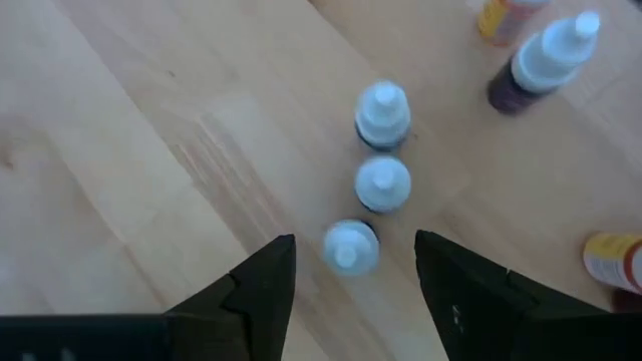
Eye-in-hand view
<question>Would a robot be mistaken if it reported that the white cap at (382,179) appears right of the bottle at (545,65) in the camera image?</question>
<answer>yes</answer>
<question>Would the claim 'the white cap at (382,179) sits to the left of the bottle at (545,65) from the camera's view' be accurate?</question>
<answer>yes</answer>
<question>Sliding a ruler held flat across the picture from its top edge downward, which of the bottle at (545,65) or the white cap at (382,179) does the ruler reach first?</question>
<answer>the bottle</answer>
